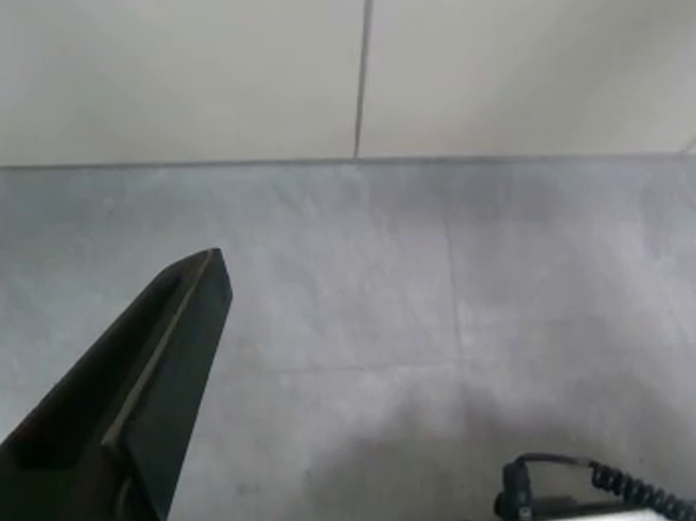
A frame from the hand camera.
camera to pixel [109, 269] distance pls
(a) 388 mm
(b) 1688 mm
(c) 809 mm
(c)
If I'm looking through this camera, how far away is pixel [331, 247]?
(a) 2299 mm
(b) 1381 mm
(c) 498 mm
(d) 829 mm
(d)
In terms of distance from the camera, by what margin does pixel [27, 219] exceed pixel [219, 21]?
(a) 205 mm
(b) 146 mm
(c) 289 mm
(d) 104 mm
(c)
